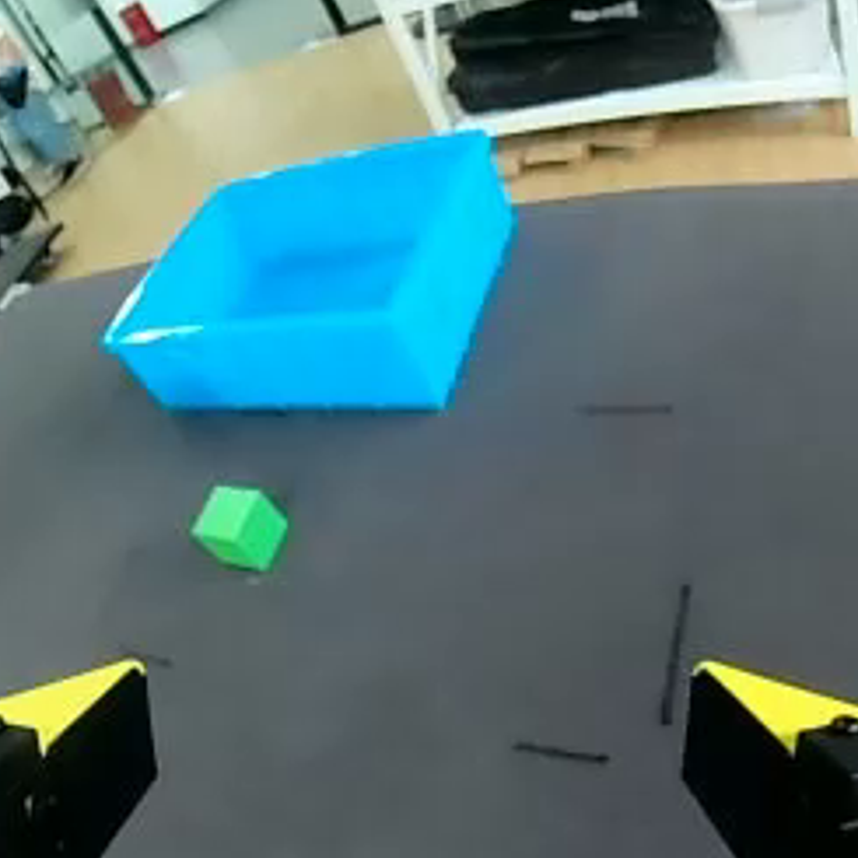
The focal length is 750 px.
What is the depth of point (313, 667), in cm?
31.7
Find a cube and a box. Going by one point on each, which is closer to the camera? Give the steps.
Cube: pixel (239, 527), depth ≈ 35.1 cm
Box: pixel (281, 355), depth ≈ 38.9 cm
Compare the depths: 35.1 < 38.9
Answer: cube
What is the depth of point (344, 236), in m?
0.52
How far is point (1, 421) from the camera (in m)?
0.59
